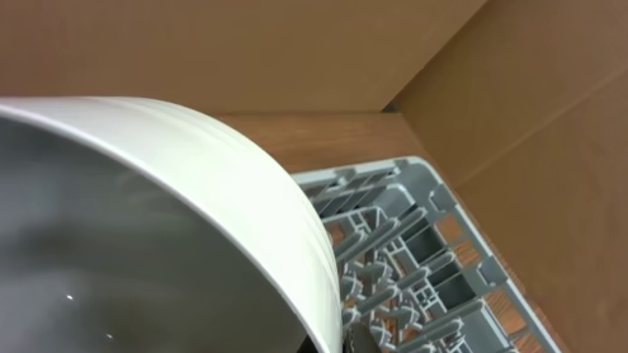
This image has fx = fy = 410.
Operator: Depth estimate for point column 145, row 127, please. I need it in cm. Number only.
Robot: 8.0
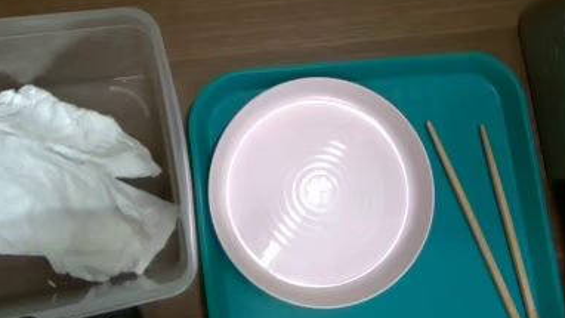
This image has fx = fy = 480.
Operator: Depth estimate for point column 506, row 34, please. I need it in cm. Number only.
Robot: 47.2
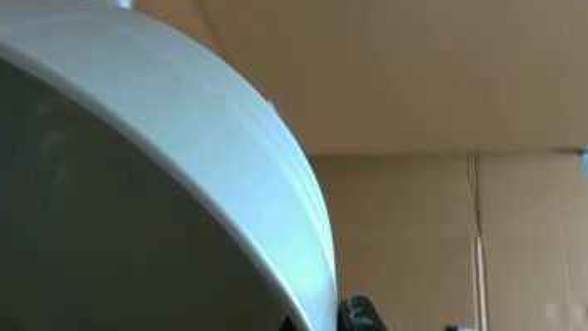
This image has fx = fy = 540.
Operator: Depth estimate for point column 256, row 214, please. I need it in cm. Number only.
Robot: 7.3
